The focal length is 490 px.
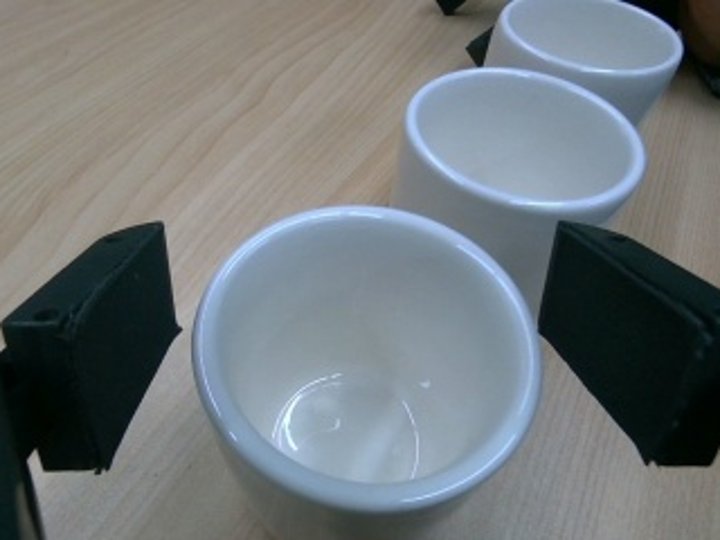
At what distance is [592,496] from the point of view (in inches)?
5.67

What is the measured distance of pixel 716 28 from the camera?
10.47 inches

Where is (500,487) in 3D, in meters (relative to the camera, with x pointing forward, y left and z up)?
(0.143, -0.040, -0.063)

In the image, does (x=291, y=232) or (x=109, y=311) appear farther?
(x=291, y=232)

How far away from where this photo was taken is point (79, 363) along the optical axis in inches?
2.63

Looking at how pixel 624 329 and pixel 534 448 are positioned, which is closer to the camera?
pixel 624 329

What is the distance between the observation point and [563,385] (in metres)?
0.165

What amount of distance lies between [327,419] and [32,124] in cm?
20.9

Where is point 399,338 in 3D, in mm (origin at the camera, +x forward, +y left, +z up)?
(131, -10, -18)

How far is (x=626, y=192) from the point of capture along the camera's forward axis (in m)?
0.122

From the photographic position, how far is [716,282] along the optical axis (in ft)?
0.657

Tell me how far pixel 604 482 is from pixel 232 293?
123mm

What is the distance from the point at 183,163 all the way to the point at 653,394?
0.202 meters

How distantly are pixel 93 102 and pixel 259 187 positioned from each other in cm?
11.2

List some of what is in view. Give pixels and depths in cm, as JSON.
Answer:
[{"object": "small white ceramic handleless cup", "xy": [365, 363], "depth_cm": 14.5}]

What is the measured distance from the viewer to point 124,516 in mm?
128

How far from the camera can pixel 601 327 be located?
89 mm

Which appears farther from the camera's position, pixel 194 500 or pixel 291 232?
pixel 194 500
